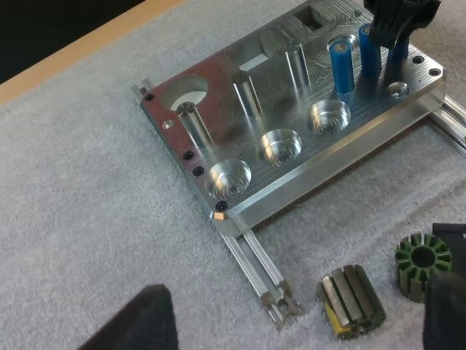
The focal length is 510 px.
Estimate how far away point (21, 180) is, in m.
0.542
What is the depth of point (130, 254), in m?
0.459
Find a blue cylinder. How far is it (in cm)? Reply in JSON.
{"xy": [340, 48], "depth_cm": 41.9}
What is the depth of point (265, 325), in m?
0.394
